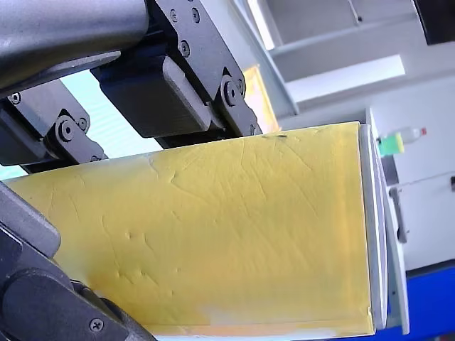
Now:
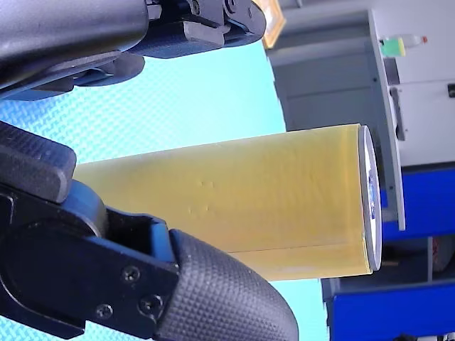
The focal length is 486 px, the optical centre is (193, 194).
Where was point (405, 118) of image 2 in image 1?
[406, 219]
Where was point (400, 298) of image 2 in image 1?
out of view
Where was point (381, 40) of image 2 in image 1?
[378, 138]
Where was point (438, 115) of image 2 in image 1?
[440, 211]
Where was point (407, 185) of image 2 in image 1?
[410, 287]
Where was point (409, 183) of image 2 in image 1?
[412, 286]
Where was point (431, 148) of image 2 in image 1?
[434, 246]
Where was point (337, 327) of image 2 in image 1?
out of view
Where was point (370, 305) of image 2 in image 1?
out of view
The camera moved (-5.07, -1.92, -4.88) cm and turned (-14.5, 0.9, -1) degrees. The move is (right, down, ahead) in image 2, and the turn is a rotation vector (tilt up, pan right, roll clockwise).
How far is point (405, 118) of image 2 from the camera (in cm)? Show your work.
Match in image 1: (406, 219)
Lens distortion: too large to triangulate
Depth by eye ~ 247.2 cm
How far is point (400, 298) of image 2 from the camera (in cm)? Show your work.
Match in image 1: out of view, so can't triangulate
Depth by eye ~ 310.6 cm
